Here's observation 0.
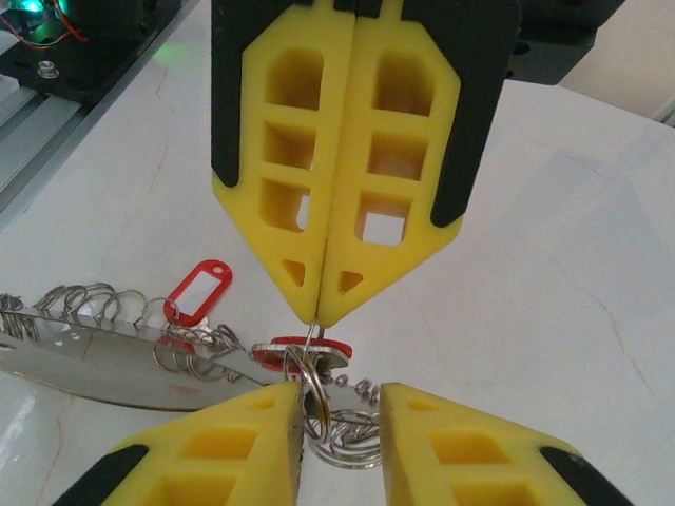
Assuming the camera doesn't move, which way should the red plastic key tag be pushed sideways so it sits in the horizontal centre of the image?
right
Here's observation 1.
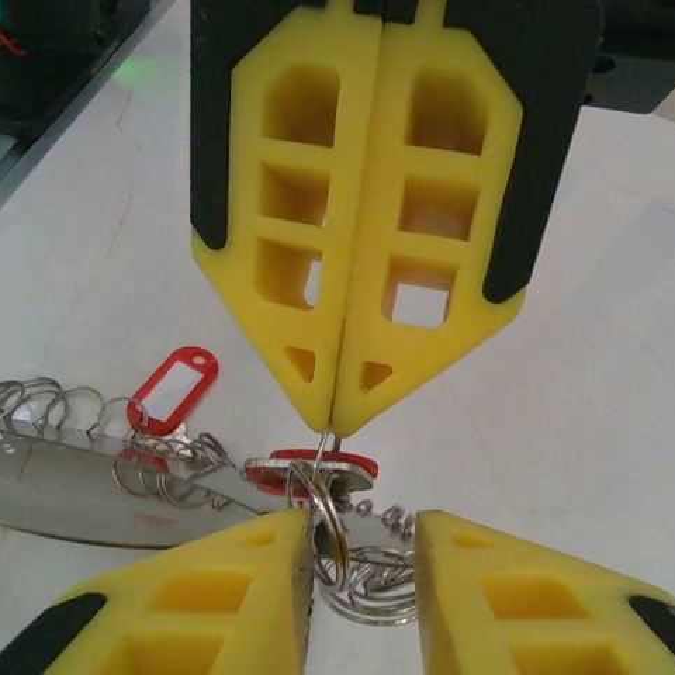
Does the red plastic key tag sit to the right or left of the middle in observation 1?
left
